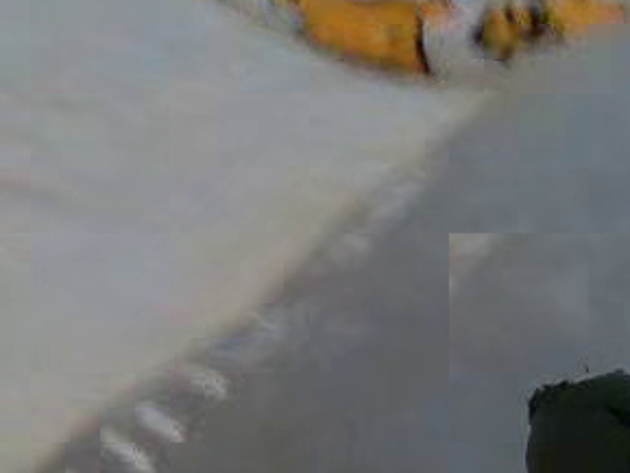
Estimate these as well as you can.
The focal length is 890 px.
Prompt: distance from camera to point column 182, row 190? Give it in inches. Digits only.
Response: 20.9

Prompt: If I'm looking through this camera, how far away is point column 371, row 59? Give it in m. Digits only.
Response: 0.682

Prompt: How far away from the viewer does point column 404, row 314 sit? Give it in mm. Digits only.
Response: 220

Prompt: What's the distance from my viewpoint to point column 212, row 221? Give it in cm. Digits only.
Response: 50.5

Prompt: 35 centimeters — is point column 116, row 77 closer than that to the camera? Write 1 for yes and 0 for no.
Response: 0

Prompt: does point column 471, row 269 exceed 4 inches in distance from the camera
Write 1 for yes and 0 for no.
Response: 1

